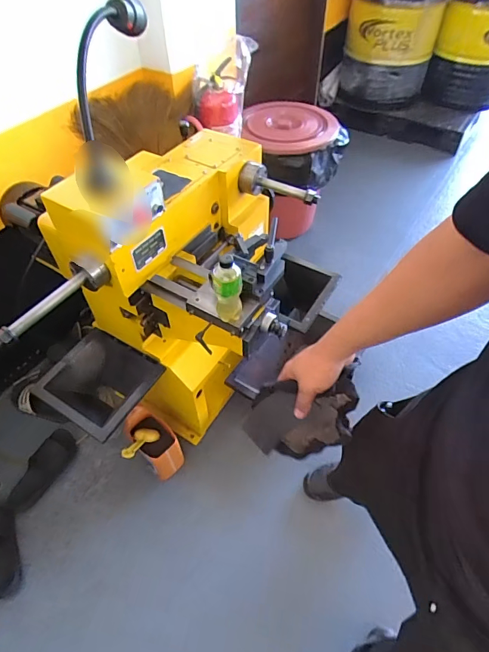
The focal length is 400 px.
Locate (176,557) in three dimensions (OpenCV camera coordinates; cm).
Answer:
(-20.2, 69.3, 120.1)

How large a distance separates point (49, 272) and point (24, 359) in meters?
0.50

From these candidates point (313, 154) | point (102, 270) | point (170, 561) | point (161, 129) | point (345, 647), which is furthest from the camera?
point (313, 154)

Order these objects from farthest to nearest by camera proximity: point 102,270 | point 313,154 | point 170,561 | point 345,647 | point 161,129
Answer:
point 313,154, point 161,129, point 170,561, point 345,647, point 102,270

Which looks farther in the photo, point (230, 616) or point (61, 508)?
point (61, 508)

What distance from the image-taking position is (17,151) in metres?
1.34

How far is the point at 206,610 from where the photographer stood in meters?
1.12

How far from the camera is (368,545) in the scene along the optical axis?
114.0 centimetres

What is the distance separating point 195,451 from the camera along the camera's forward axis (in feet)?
4.54

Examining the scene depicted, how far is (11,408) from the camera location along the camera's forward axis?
1.48 meters

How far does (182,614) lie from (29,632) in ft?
1.33

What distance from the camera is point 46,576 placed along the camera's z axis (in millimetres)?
1153

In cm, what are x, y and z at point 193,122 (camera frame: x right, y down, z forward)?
(-19.2, -76.9, 151.5)

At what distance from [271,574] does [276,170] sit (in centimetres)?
153.6

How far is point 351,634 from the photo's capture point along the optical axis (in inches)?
41.68

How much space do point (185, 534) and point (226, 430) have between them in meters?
0.34

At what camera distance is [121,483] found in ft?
4.30

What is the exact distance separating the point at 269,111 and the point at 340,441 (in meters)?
1.77

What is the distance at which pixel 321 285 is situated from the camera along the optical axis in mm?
1453

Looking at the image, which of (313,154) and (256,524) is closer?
(256,524)

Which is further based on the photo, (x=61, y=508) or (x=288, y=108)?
(x=288, y=108)

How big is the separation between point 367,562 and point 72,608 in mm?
828

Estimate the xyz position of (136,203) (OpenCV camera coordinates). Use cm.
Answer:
(-27.8, -31.5, 103.1)
